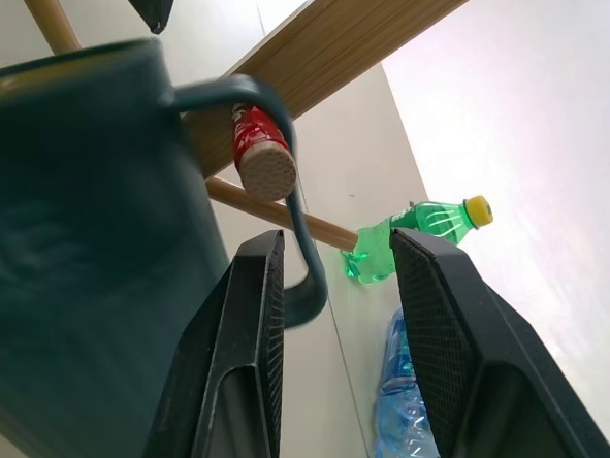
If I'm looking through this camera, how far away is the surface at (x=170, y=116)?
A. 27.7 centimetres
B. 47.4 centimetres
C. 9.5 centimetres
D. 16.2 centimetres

C.

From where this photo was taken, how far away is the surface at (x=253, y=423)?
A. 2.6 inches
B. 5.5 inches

A.

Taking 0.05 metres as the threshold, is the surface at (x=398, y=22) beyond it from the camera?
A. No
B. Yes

B.

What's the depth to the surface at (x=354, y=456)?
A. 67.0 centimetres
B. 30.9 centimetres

B.

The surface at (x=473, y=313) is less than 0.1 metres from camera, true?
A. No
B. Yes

B.

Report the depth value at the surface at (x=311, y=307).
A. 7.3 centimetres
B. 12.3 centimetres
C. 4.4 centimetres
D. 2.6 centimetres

B.

